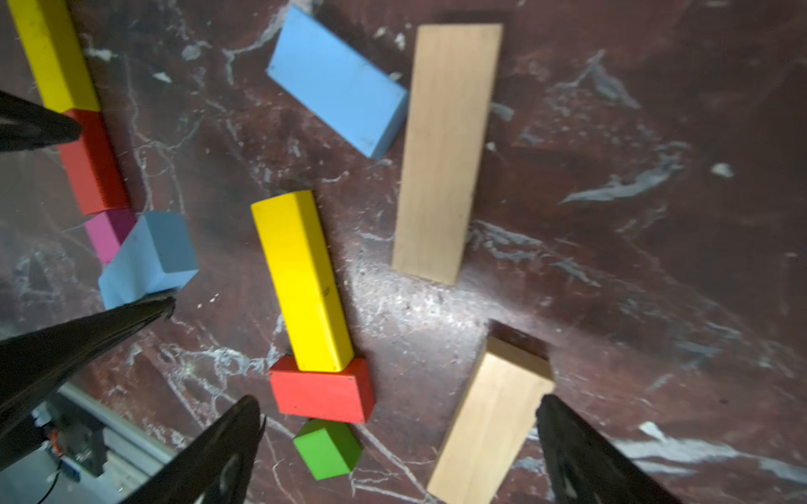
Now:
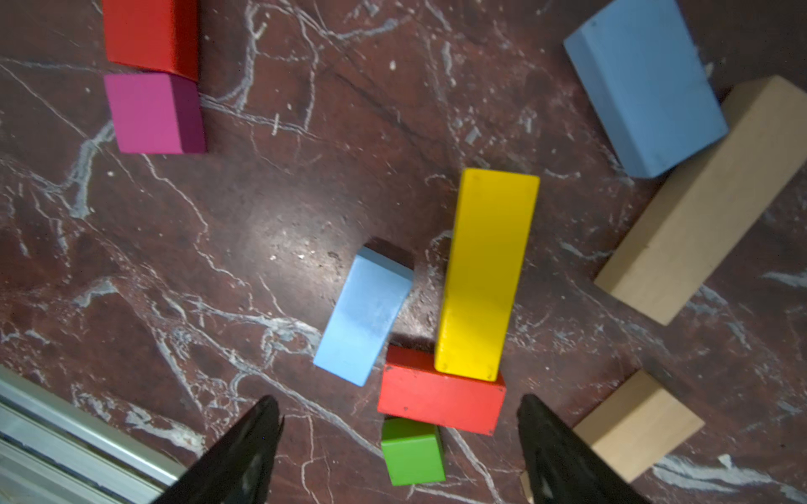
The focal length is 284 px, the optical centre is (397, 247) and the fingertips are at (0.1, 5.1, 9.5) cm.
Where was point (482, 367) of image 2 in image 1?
[327, 361]
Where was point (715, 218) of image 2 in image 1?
[439, 170]
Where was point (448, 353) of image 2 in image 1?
[300, 353]
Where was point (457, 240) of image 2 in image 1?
[268, 260]
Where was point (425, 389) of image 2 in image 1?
[300, 388]
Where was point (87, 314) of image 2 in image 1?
[134, 369]
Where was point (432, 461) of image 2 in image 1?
[333, 454]
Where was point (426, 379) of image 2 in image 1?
[296, 378]
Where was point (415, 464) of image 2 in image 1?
[323, 458]
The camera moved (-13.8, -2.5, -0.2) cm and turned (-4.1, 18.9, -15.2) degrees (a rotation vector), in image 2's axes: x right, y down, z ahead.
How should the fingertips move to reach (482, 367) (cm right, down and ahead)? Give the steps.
In image 1: (327, 361)
Lens distortion: small
Without the rotation = (327, 361) rotated by (4.1, -18.9, 15.2) degrees = (188, 316)
Parallax in x = 188 - 482 = -294 px
Pixels from centre = 188 - 397 = -209 px
Depth = (focal length · move right - pixels from centre · move ahead) / parallax = (284 · (-13.8) - (-209) · (-0.2)) / (-294) = (-3919.2 - 41.8) / (-294) = -3961 / (-294) = 13.5 cm
Right of the camera ≈ 4.1 cm
Down from the camera ≈ 5.3 cm
From the fingertips = (right, down, depth) - fingertips = (4.1, 5.3, 13.5) - (0.1, 5.1, 9.5) = (4.0, 0.2, 4.0) cm
Between the fingers? no
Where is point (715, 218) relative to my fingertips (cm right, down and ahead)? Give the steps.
In image 1: (439, 170)
Lens distortion: small
Without the rotation = (439, 170) rotated by (4.1, -18.9, 15.2) degrees = (367, 150)
Parallax in x = 367 - 715 = -348 px
Pixels from centre = 367 - 397 = -30 px
Depth = (focal length · move right - pixels from centre · move ahead) / parallax = (284 · (-13.8) - (-30) · (-0.2)) / (-348) = (-3919.2 - 6) / (-348) = -3925.2 / (-348) = 11.3 cm
Right of the camera = (x - centre x) · depth / focal length = (715 - 397) · 11.3 / 284 = 12.7 cm
Down from the camera = (y - centre y) · depth / focal length = (218 - 247) · 11.3 / 284 = -1.2 cm
From the fingertips = (right, down, depth) - fingertips = (12.7, -1.2, 11.3) - (0.1, 5.1, 9.5) = (12.6, -6.3, 1.8) cm
Between the fingers? no
